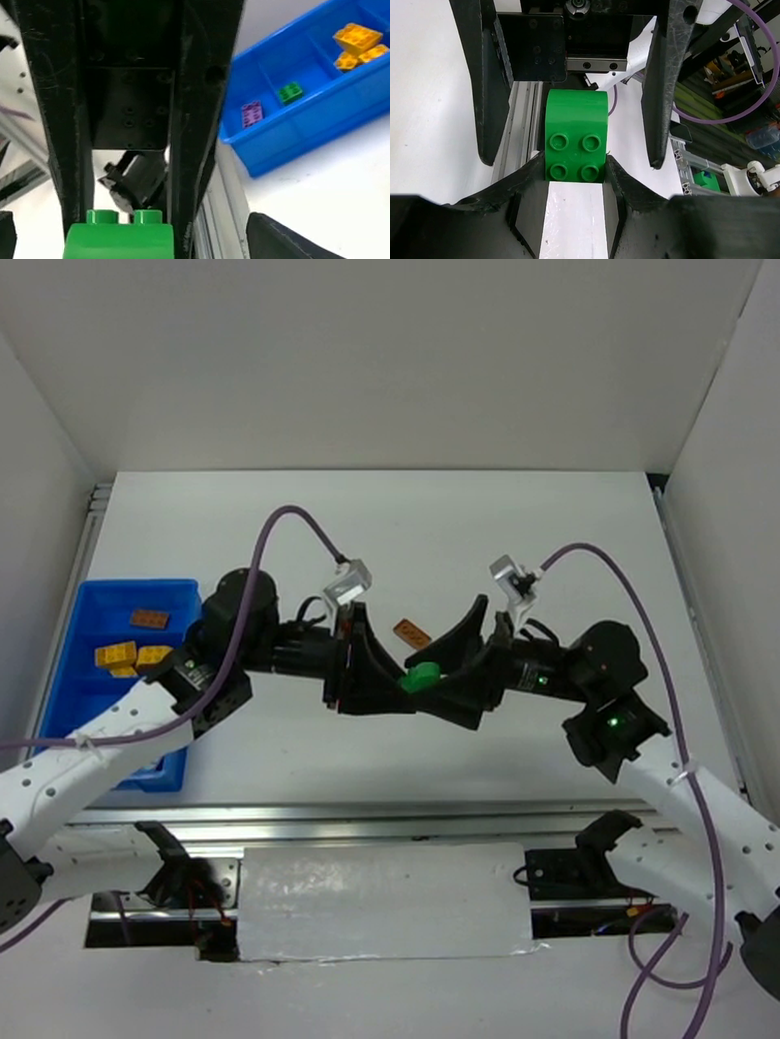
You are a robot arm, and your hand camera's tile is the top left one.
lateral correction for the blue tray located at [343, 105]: right
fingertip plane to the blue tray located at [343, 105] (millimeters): 304
